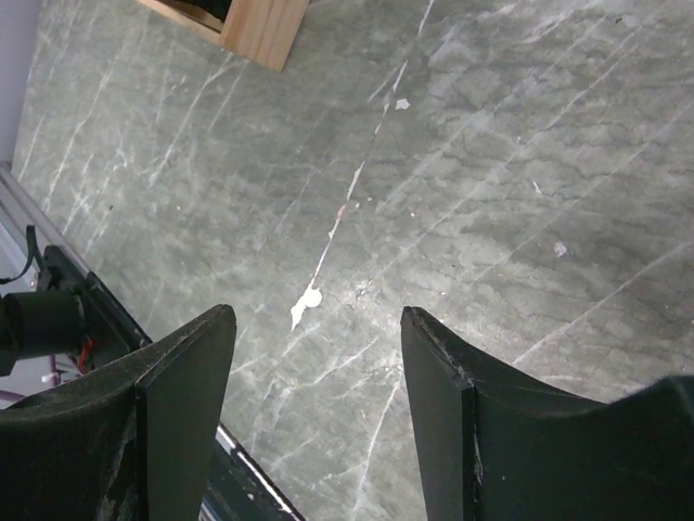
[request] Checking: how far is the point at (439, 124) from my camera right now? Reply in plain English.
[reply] About 243 millimetres from the camera.
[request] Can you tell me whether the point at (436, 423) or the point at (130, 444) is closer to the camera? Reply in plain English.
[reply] The point at (130, 444) is nearer.
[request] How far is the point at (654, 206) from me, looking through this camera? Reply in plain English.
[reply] About 189 millimetres from the camera.
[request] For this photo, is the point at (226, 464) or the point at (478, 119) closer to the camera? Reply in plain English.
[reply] Pretty sure it's the point at (478, 119).
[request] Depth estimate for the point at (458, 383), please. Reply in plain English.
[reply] 83 millimetres, roughly.
